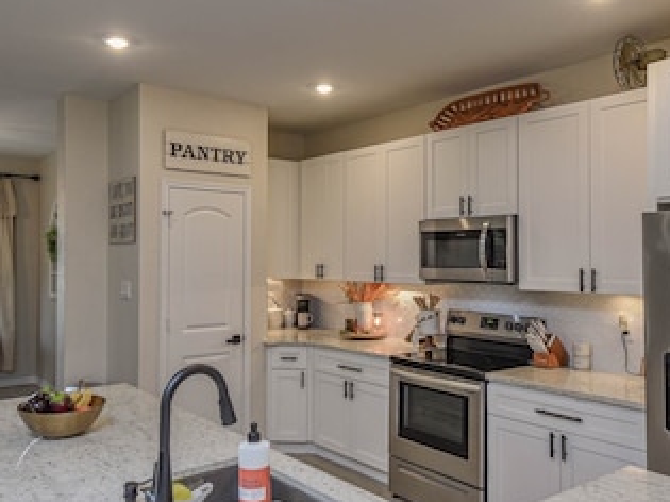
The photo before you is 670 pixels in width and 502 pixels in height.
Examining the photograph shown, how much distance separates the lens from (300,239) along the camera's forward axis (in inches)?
204

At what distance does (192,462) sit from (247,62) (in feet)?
7.99

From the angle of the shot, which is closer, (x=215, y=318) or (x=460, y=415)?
(x=460, y=415)

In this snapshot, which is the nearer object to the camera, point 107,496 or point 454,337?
point 107,496

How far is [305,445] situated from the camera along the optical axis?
4.67m

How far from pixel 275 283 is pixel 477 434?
2576 millimetres

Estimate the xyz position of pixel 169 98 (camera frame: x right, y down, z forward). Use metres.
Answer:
(-1.10, -1.01, 4.19)

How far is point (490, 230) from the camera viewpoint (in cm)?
368

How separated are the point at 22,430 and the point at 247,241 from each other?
2.43 m

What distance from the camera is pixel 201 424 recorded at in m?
2.38

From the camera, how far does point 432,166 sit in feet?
13.5

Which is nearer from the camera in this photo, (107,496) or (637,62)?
(107,496)

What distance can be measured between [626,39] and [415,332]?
7.68 feet

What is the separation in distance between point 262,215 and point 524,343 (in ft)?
6.72

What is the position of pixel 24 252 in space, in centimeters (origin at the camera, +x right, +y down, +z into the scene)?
(-348, 1, 712)

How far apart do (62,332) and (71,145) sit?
51.0 inches

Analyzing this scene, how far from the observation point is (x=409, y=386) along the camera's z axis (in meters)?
3.79

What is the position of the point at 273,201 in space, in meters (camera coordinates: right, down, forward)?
(-0.50, -0.40, 5.09)

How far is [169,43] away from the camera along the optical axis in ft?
10.9

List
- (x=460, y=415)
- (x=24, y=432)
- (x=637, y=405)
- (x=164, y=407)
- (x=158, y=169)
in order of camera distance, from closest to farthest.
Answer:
1. (x=164, y=407)
2. (x=24, y=432)
3. (x=637, y=405)
4. (x=460, y=415)
5. (x=158, y=169)

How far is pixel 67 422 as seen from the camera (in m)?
2.16

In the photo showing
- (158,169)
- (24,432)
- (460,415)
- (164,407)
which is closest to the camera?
(164,407)

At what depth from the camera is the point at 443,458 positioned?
3565 mm
